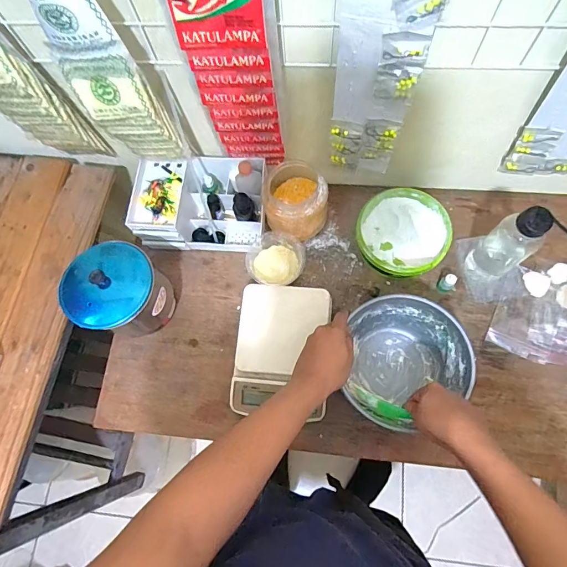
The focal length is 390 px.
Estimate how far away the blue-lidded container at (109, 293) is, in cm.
64.4
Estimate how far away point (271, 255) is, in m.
0.679
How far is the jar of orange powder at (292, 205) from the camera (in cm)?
70.2
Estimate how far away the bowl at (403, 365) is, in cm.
61.6
